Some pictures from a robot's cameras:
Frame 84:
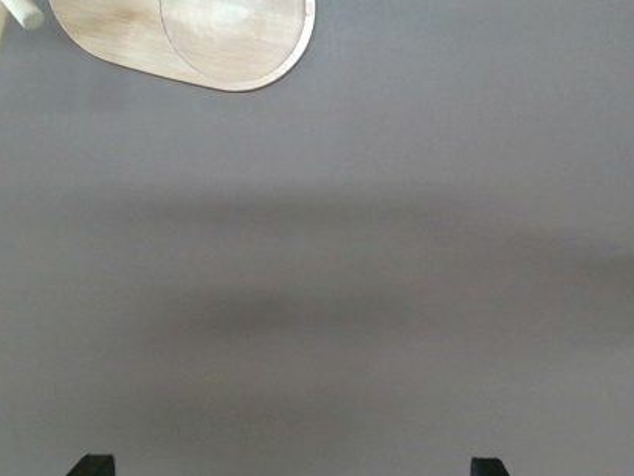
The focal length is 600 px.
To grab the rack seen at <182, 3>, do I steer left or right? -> left
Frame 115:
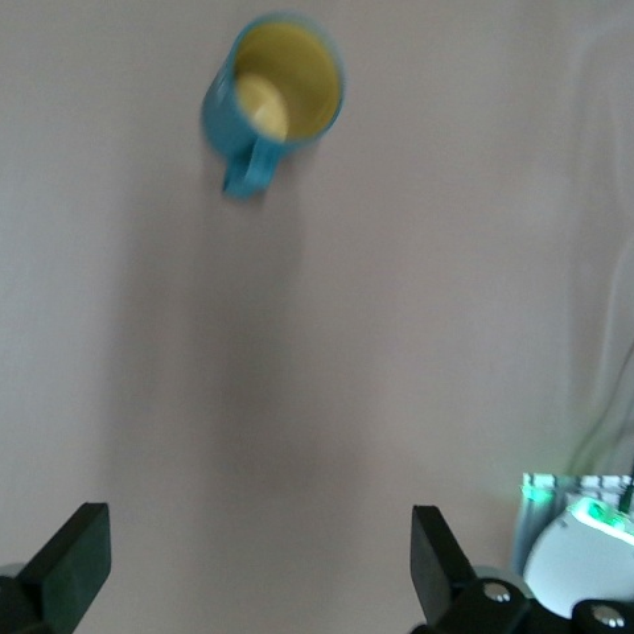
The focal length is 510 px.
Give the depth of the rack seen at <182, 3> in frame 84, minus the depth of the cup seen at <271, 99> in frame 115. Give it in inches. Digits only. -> 3.5
